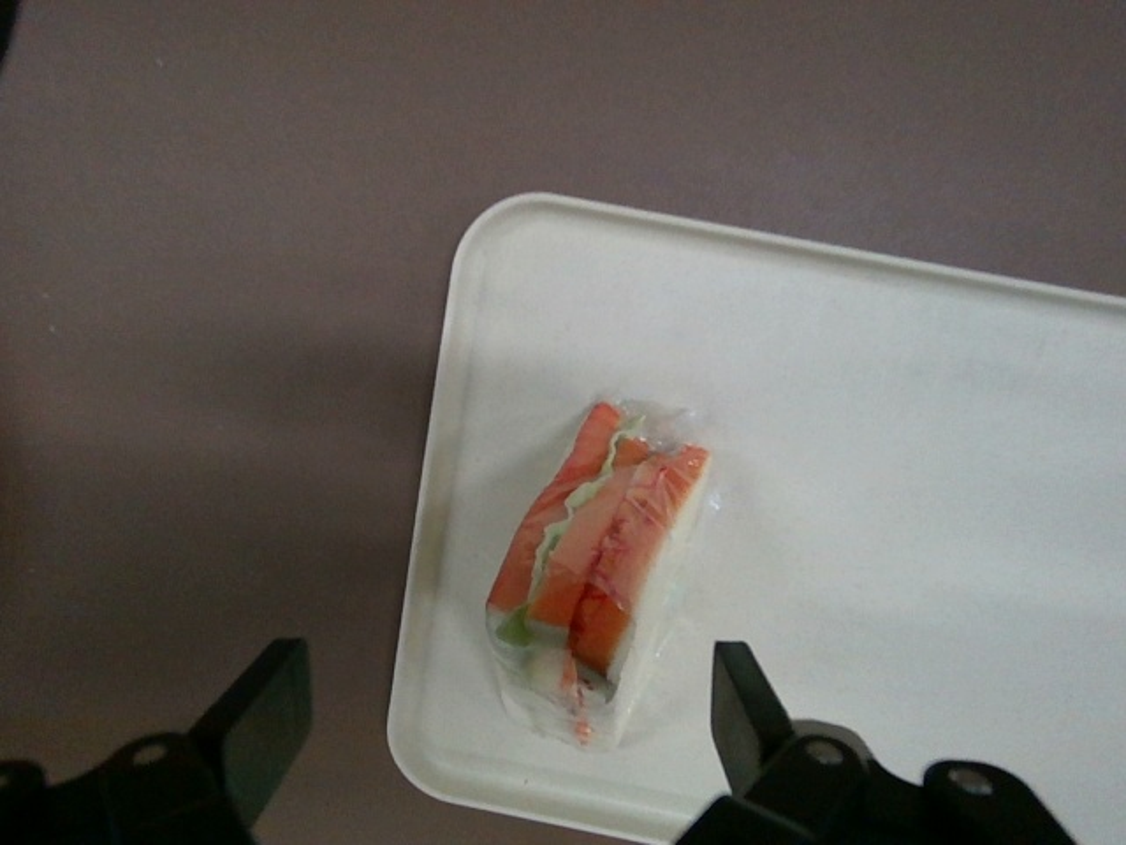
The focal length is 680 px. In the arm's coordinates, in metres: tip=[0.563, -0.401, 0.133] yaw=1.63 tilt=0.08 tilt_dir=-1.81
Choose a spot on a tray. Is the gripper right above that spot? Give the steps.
Tray: pixel (912, 544)
Spot straight below the gripper: (532, 599)
Gap right in the picture ≈ 0.146 m
Gap up in the picture ≈ -0.014 m (measured parallel to the ground, though from here the point appears above the landing spot)
Picture right, in the arm's axes = (cos(yaw), sin(yaw)) = (cos(1.63), sin(1.63)) = (-0.059, 0.998)
Picture up, in the arm's axes = (-sin(yaw), cos(yaw)) = (-0.998, -0.059)
Move = gap right · picture right + gap up · picture up = 0.146 · (-0.059, 0.998) + (-0.014) · (-0.998, -0.059) = (0.005, 0.147) m
New position = tip + move = (0.563, -0.401) + (0.005, 0.147) = (0.568, -0.254) m
Distance to move = √(0.005² + 0.147²) = 0.147 m
Lined up (within 0.02 m)? 0.147 ≥ 0.02, so no
